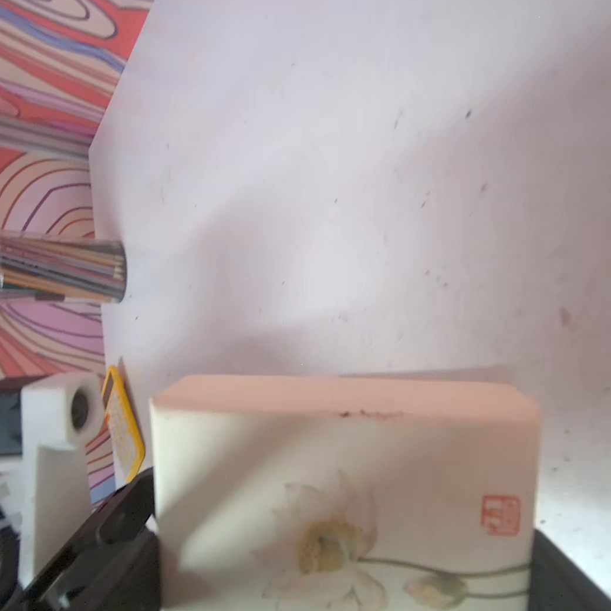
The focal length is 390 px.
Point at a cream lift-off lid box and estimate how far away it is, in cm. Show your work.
Location: (304, 509)
Edge pixels: (157, 527), (532, 532)
Size in the image = sqrt((532 - 157)**2 + (532 - 527)**2) = 375 px
True size ~ 8.0 cm
Distance = focal length * true size / size in the image = 390 * 8.0 / 375 = 8.3 cm
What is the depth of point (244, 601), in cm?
8.8
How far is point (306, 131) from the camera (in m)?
0.27
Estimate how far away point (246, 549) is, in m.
0.09
